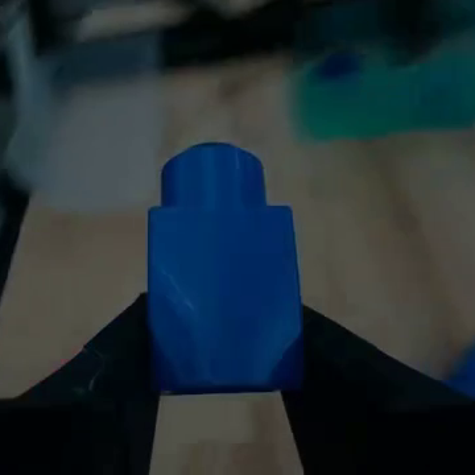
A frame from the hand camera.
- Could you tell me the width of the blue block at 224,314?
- 0.030 m
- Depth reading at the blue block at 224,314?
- 0.082 m
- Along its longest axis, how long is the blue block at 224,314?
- 0.053 m
